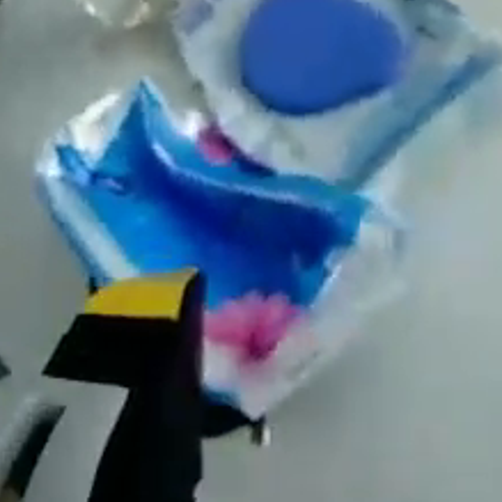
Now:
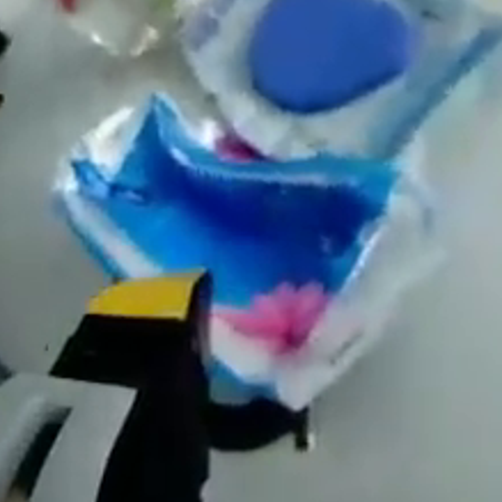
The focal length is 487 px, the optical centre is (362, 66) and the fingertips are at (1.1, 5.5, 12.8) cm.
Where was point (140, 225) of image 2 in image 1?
[121, 220]
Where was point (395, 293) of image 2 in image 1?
[359, 315]
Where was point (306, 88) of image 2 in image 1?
[293, 89]
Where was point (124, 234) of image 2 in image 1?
[104, 229]
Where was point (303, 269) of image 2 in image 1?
[274, 279]
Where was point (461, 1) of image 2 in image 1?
[456, 22]
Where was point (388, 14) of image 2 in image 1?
[383, 25]
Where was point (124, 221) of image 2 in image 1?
[105, 214]
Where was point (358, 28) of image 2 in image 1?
[352, 35]
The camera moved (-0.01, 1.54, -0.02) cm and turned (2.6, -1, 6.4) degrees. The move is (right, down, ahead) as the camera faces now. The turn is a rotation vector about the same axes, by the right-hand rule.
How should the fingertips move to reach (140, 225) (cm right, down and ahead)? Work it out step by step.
In image 1: (121, 220)
Lens distortion: too large to triangulate
Depth ≈ 15.5 cm
Right of the camera ≈ -8.0 cm
Down from the camera ≈ 5.7 cm
Offset = (right, down, depth) − fingertips = (-8.0, 5.7, 15.5) − (1.1, 5.5, 12.8) = (-9.1, 0.2, 2.7) cm
Between the fingers? no
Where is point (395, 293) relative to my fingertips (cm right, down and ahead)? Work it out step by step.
In image 1: (359, 315)
Lens distortion: too large to triangulate
Depth ≈ 13.0 cm
Right of the camera ≈ 0.9 cm
Down from the camera ≈ 6.6 cm
Offset = (right, down, depth) − fingertips = (0.9, 6.6, 13.0) − (1.1, 5.5, 12.8) = (-0.2, 1.1, 0.2) cm
Between the fingers? maybe
